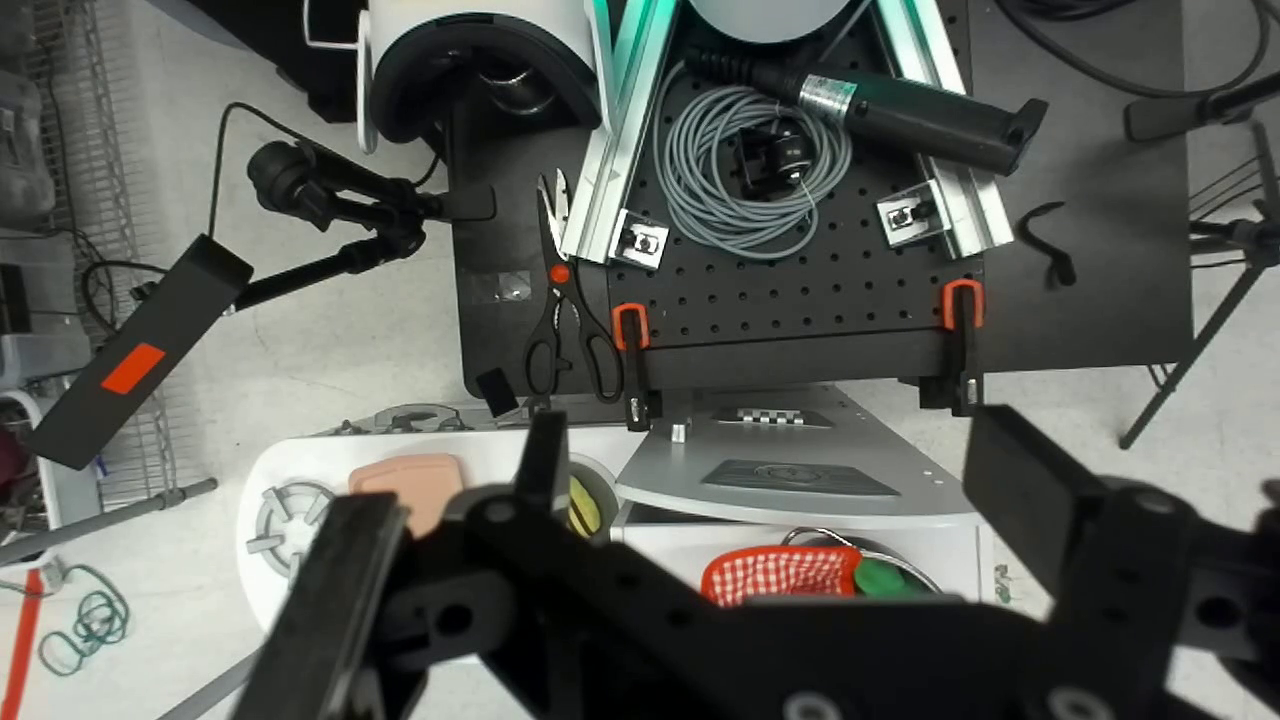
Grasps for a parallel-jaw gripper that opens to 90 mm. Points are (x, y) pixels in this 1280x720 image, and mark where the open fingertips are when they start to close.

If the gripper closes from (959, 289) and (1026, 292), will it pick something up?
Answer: No

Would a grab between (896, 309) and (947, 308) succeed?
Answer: No

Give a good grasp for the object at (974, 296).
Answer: [[938, 344], [984, 348]]

